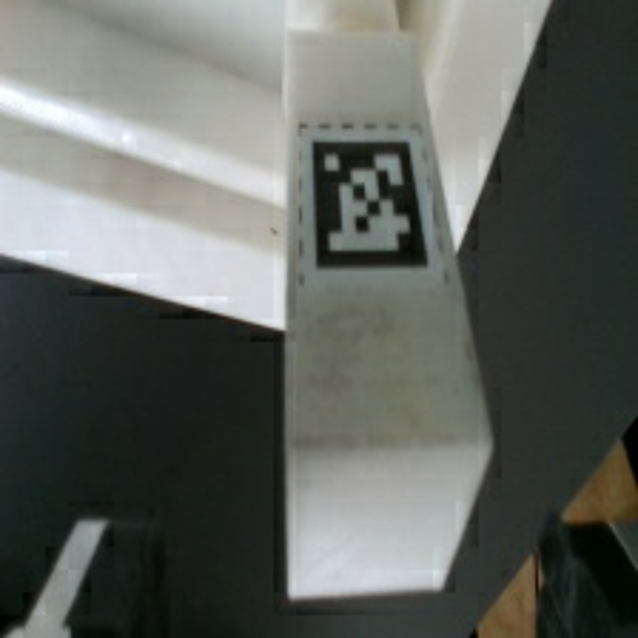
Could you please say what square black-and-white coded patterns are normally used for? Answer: Helping cameras identify and locate objects
Could you estimate how far the spot at (385,343) is from the camera? Answer: 7.8 cm.
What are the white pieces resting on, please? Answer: A dark grey surface
From where the camera sits, does the point at (616,425) lie nearer than the point at (160,212)? Answer: No.
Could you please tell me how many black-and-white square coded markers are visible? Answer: There is one coded marker visible.
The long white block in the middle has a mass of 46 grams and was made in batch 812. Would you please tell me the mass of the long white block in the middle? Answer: The long white block has a mass of 46 grams.
